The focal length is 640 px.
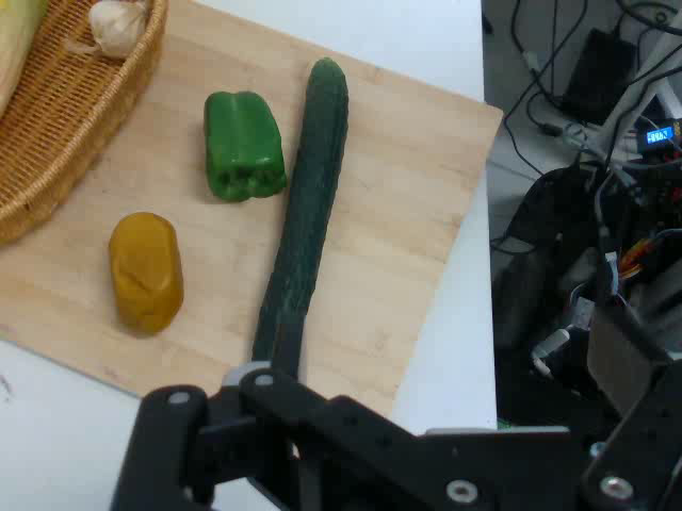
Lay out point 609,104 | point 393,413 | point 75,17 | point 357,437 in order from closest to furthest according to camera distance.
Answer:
point 357,437, point 393,413, point 75,17, point 609,104

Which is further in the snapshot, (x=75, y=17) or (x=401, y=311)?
(x=75, y=17)

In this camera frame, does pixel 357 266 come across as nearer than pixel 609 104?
Yes

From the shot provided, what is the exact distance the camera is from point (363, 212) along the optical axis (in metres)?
0.56

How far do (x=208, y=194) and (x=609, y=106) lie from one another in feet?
3.30

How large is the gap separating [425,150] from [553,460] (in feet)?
1.61

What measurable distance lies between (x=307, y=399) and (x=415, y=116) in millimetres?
498

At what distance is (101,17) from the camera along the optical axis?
557mm

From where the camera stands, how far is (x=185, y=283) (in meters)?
0.52

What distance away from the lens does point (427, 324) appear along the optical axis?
525 millimetres

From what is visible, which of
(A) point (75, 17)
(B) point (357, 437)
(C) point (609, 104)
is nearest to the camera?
(B) point (357, 437)

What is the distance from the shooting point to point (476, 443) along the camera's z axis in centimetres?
11.6

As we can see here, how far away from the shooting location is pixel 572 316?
0.85 meters

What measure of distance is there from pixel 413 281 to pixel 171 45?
0.32 meters

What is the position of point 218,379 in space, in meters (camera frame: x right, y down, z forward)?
(-0.094, 0.096, 0.495)

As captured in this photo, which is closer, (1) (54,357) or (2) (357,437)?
(2) (357,437)

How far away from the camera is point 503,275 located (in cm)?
103.1

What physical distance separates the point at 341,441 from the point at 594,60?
139.9cm

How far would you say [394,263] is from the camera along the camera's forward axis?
53.9 centimetres

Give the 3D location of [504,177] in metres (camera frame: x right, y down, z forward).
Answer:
(0.312, -0.149, 1.241)

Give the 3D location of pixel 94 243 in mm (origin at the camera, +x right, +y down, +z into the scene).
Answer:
(-204, -9, 535)

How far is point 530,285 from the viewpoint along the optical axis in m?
1.00

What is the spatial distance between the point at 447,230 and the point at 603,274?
0.41 metres
